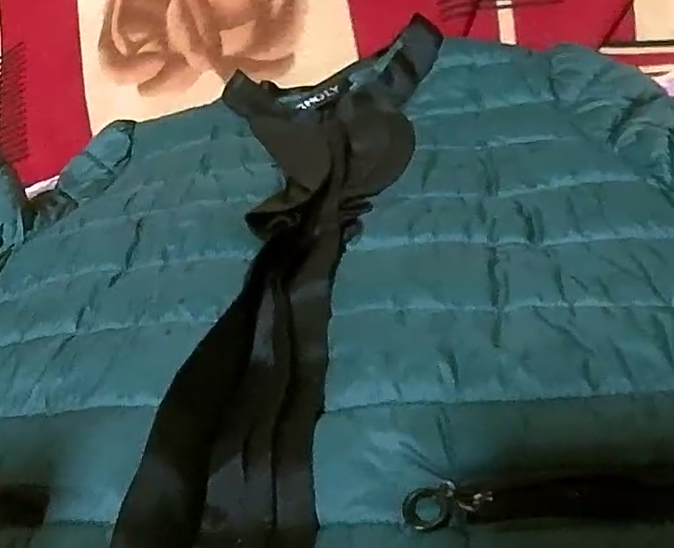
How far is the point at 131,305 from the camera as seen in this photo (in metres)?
0.271

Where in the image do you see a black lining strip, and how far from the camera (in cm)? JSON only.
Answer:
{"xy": [278, 282], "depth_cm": 25.3}

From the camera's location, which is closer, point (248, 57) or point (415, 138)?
point (415, 138)

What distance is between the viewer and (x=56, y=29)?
51.3 cm

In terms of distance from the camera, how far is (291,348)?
0.727 feet

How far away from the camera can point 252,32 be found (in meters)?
0.467

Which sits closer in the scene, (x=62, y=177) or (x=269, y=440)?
(x=269, y=440)

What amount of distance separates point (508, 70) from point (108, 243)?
0.948ft

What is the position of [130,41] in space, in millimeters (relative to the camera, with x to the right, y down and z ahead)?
(-196, -227, 490)

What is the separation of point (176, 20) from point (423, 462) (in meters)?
0.461

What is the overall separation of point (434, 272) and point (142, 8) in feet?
1.366

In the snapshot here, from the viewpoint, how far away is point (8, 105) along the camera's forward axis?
1.767 feet

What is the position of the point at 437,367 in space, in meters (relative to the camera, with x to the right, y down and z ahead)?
(0.035, 0.032, 0.198)

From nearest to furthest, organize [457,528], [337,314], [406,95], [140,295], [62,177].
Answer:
[457,528]
[337,314]
[140,295]
[406,95]
[62,177]

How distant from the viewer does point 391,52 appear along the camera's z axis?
16.68 inches

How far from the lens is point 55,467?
202 mm

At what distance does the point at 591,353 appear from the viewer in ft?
0.619

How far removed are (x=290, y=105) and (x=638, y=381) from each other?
32.9 centimetres
